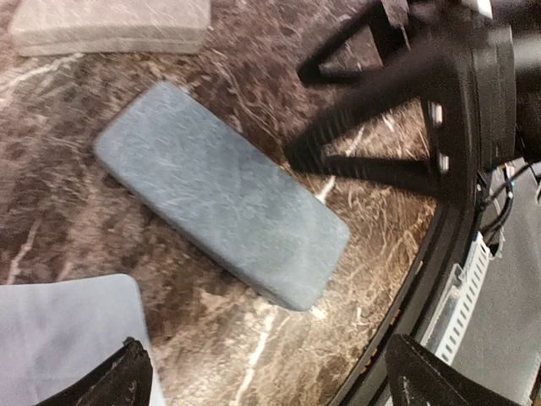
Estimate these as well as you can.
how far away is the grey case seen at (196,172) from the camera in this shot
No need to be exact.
0.16 metres.
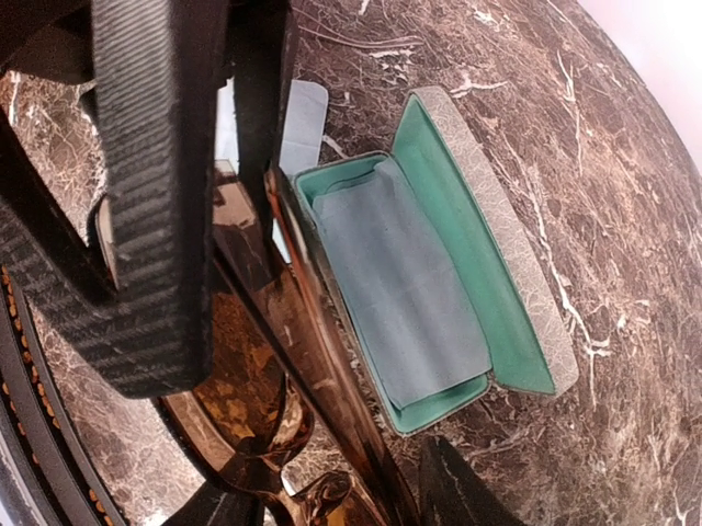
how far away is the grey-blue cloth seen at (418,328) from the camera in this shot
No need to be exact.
0.21 metres.
